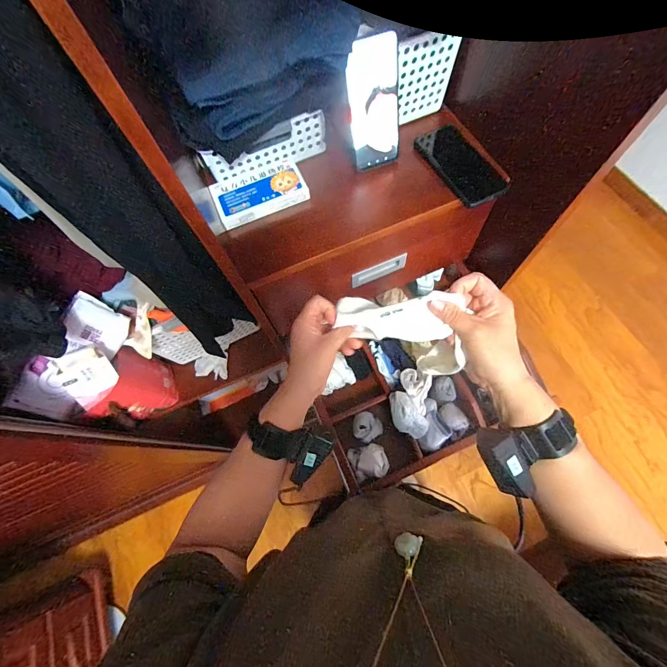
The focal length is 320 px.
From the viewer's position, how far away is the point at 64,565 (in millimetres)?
1084

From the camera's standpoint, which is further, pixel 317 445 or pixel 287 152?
pixel 287 152

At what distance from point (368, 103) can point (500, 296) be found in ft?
1.155

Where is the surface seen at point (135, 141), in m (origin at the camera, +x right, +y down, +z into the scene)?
(-0.159, -0.155, 0.259)

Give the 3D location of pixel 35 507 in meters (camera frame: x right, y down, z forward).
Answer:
(-0.973, 0.570, 1.051)

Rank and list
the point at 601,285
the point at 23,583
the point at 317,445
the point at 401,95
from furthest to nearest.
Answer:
1. the point at 601,285
2. the point at 23,583
3. the point at 401,95
4. the point at 317,445

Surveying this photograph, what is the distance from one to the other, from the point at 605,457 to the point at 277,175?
1.406 metres

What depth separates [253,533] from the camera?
14.69 inches

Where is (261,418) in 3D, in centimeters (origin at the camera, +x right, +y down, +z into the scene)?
(-8.1, 9.6, 36.2)

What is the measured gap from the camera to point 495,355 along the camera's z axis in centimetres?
30.9

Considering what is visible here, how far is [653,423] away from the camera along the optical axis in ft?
3.758

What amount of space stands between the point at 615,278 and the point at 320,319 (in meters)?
1.638

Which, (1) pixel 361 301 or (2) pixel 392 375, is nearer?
(1) pixel 361 301

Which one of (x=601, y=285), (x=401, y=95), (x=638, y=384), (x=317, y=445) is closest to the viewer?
(x=317, y=445)

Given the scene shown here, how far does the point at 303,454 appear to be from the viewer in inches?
14.82

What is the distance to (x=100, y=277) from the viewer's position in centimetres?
55.9

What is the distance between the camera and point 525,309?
1.410 meters

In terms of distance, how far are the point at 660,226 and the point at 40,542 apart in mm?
2682

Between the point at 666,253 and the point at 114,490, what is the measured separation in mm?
2439

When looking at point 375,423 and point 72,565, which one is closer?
point 375,423

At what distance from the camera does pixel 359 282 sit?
0.601 meters

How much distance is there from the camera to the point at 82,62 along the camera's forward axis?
20.8 centimetres

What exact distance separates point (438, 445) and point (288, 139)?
57.9 cm
